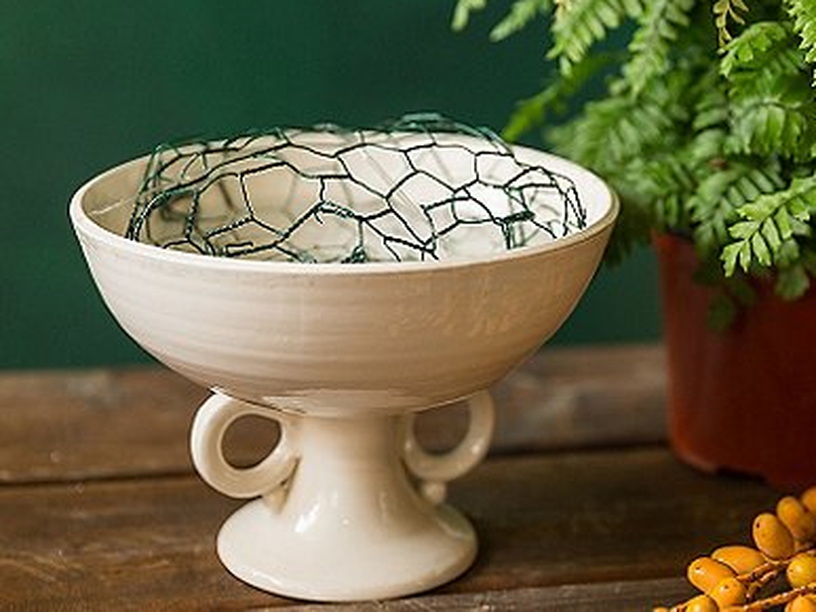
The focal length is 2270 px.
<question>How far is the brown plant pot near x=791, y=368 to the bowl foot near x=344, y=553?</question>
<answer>0.226 m.</answer>
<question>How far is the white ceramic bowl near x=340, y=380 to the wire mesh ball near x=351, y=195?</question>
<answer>0.160 m.</answer>
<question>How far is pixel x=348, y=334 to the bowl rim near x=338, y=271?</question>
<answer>0.027 m.</answer>
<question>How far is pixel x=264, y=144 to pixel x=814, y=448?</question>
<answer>0.287 m.</answer>
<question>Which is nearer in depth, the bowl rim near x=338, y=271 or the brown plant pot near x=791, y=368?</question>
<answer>The bowl rim.</answer>
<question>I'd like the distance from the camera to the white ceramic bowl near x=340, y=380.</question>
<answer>0.876 m.</answer>
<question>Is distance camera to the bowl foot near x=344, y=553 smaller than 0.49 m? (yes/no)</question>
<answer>No.</answer>
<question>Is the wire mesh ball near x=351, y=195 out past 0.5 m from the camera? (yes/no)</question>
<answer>Yes.</answer>
